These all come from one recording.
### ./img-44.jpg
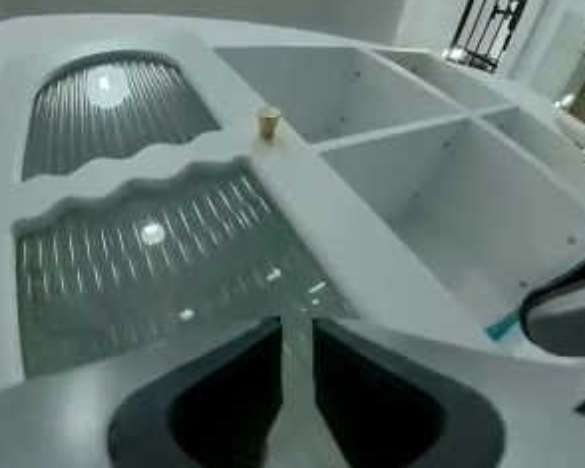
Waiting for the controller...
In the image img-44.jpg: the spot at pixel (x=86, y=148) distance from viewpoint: 0.23 m.
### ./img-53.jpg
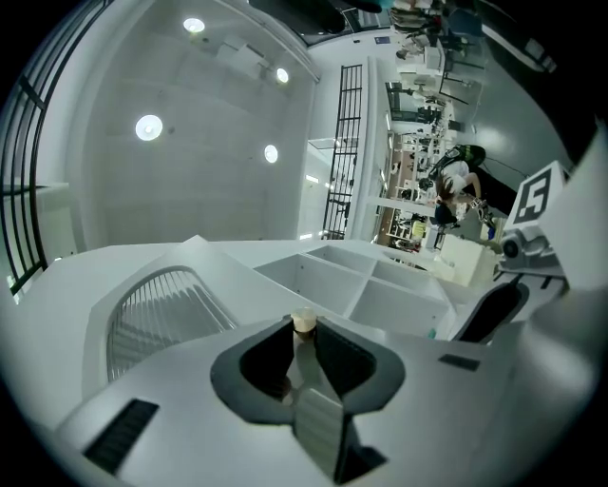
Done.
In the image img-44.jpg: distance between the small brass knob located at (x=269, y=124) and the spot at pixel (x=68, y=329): 0.21 m.
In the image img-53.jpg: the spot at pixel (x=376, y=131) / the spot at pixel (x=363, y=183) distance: 1.88 m.
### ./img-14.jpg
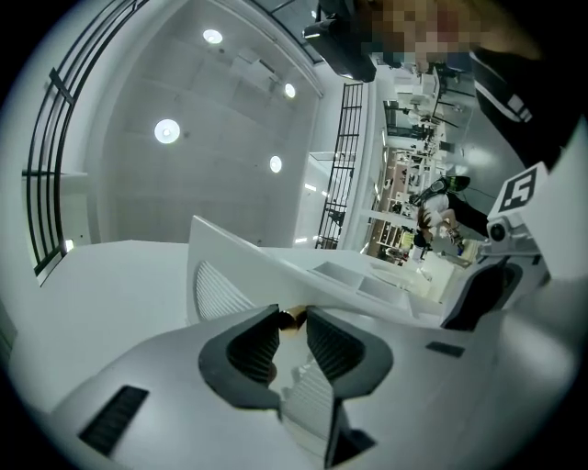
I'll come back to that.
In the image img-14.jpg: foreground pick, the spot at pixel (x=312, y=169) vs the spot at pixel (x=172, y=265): The spot at pixel (x=172, y=265).
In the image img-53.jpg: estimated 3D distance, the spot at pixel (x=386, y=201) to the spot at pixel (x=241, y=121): 5.22 m.
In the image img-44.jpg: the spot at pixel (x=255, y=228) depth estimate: 0.21 m.
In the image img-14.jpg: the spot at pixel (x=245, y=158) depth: 4.47 m.
